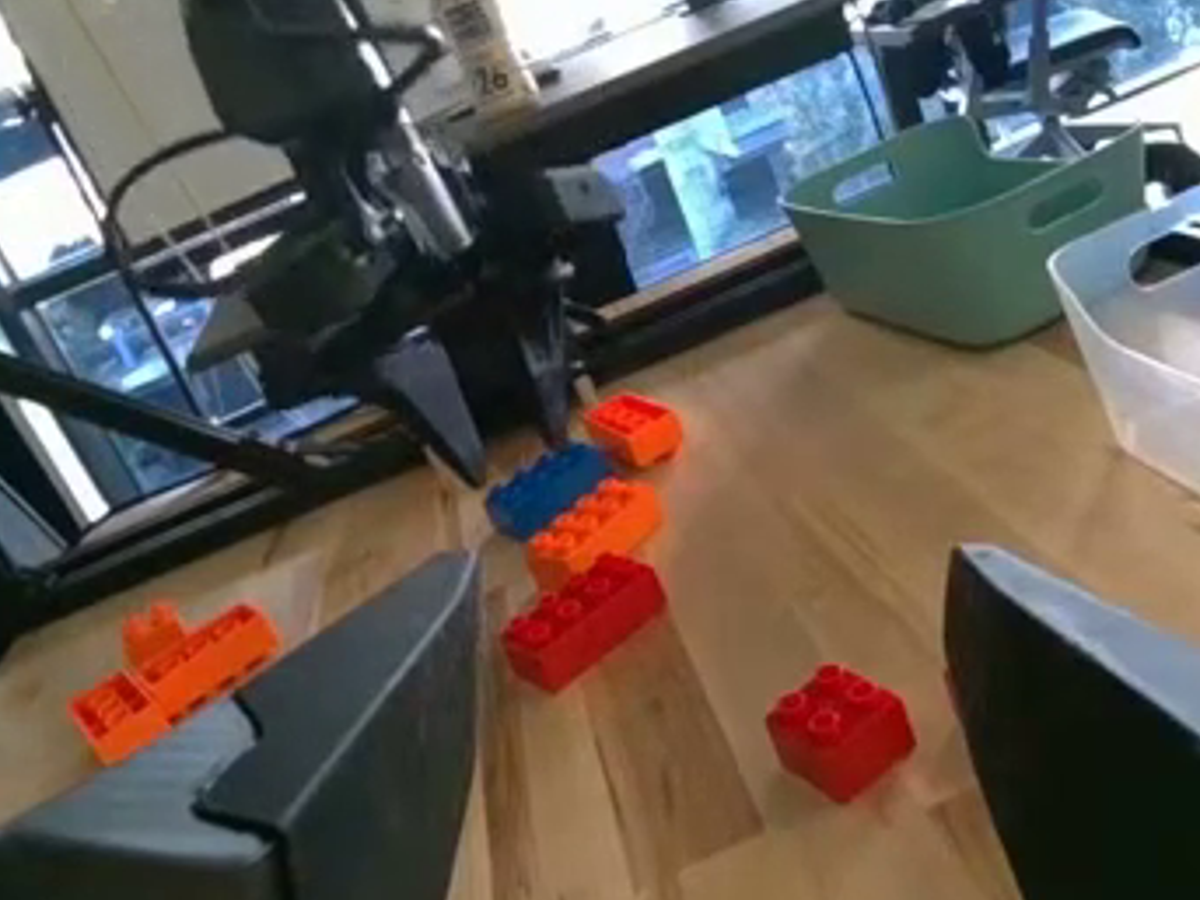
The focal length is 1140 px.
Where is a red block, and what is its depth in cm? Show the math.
Pixel: (844, 740)
Endpoints: (791, 768), (890, 689)
Apparent span = sqrt((890 - 791)^2 + (768 - 689)^2) = 127 px
Physical span: about 3.9 cm
Distance from the camera = focal length * physical span / apparent span = 1140 * 3.9 / 127 = 35.0 cm
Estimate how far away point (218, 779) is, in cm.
6.4
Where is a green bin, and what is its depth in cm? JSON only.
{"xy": [935, 222], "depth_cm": 54.8}
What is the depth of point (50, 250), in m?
3.249
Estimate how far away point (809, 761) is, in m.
0.346
